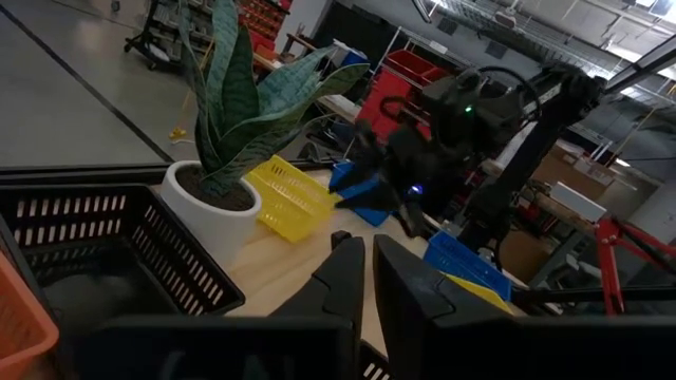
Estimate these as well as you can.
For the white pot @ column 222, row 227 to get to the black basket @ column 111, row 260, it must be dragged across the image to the left.
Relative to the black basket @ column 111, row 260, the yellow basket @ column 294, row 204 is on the right in the image.
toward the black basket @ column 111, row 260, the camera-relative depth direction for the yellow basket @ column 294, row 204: closer
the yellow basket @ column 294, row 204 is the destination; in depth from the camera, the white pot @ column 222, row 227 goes farther
